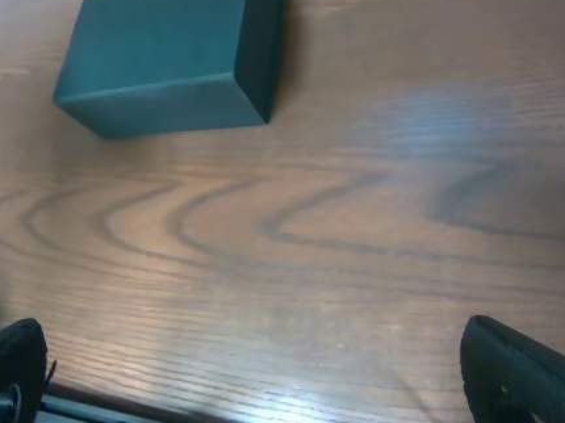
Ignoring sideways offset, the container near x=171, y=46 is ahead of the fingertips along the tool axis by 324 mm.
In its own frame, the gripper should go toward the container by 69 mm to the left and 34 mm up.
